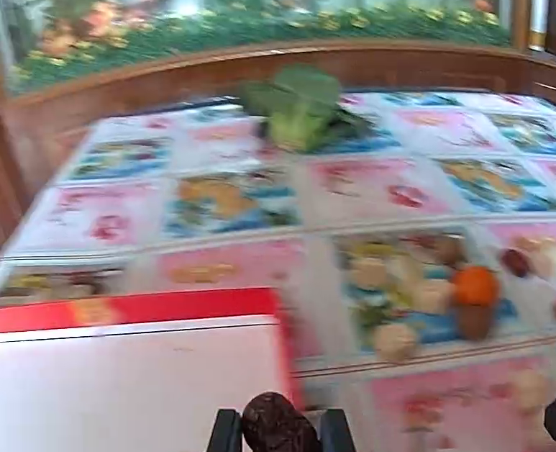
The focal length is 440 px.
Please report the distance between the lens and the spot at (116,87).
about 49.4 inches

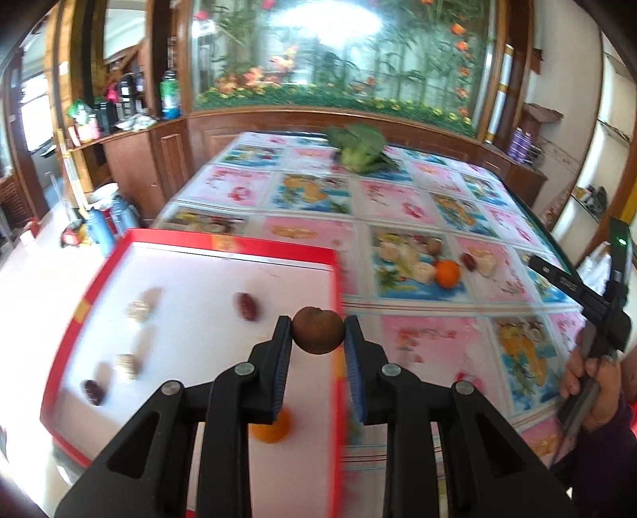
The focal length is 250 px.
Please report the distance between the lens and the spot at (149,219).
about 54.0 inches

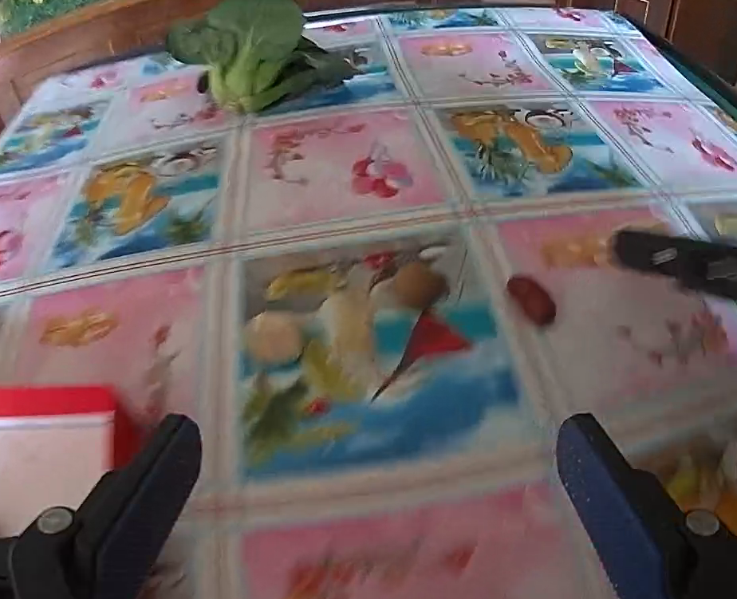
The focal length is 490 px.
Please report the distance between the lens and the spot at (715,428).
about 7.1 inches

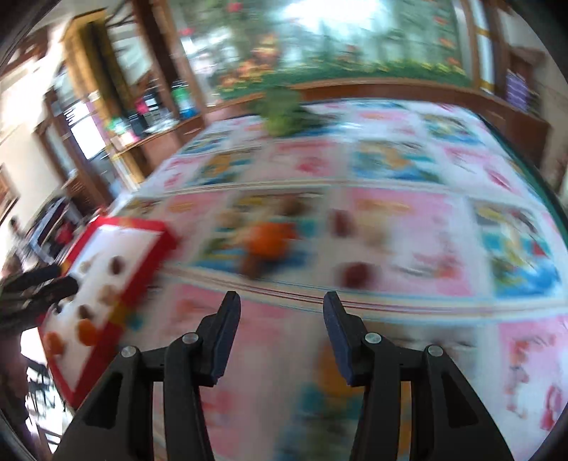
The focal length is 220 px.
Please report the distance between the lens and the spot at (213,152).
about 17.5 inches

